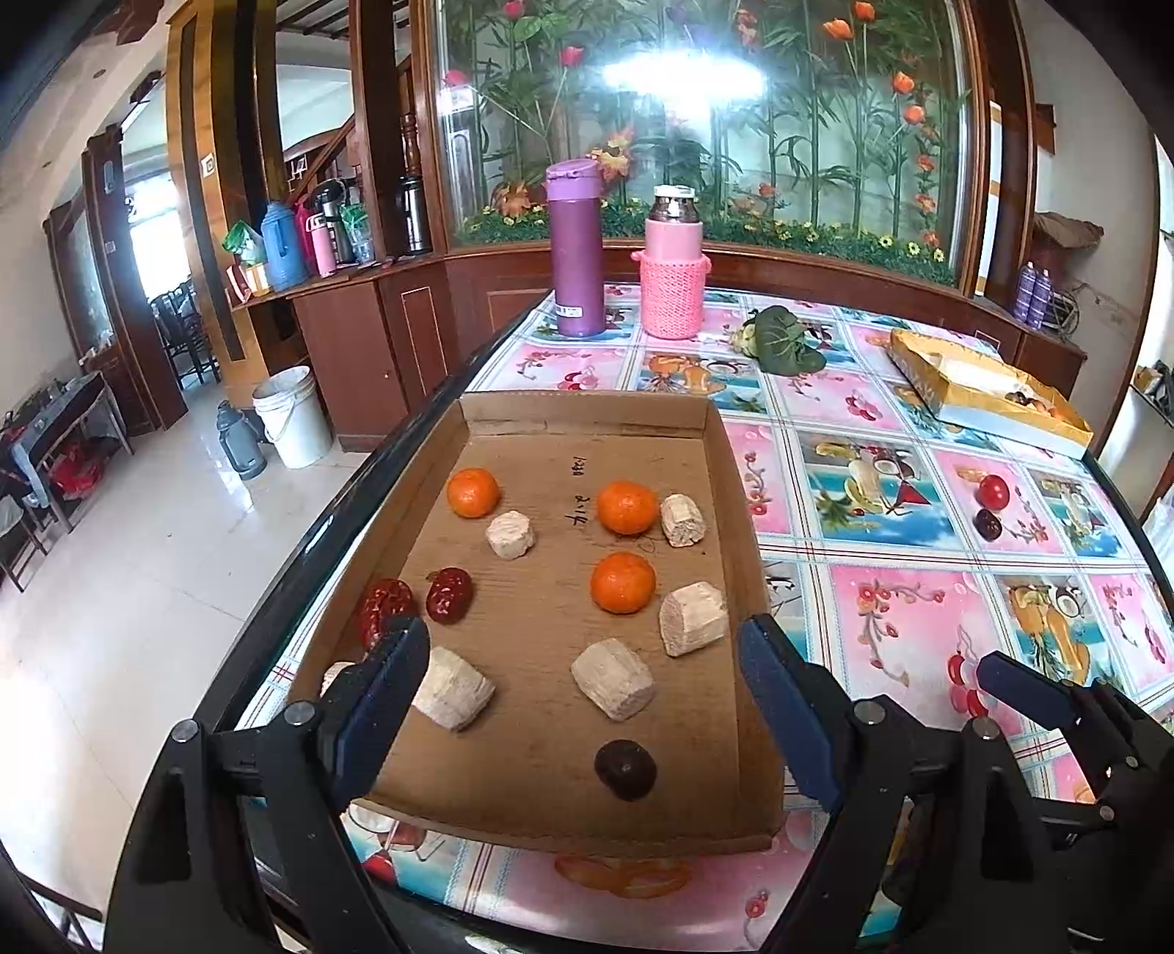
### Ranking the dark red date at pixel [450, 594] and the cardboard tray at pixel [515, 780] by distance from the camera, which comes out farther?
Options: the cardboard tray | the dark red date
the dark red date

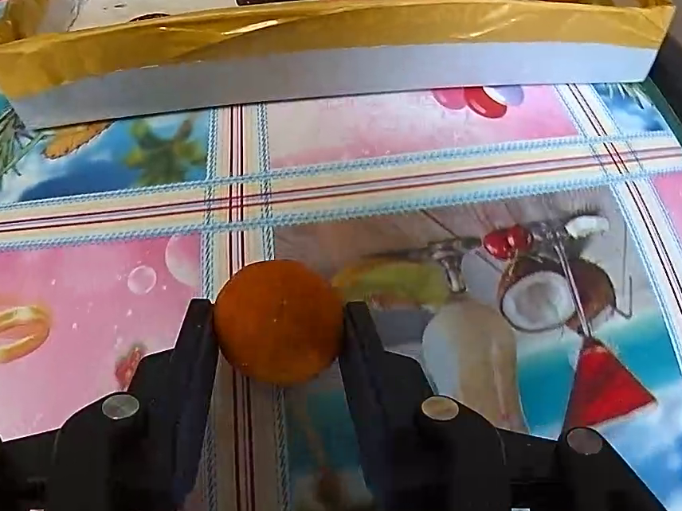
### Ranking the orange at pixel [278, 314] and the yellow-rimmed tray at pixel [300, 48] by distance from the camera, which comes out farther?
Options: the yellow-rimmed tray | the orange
the yellow-rimmed tray

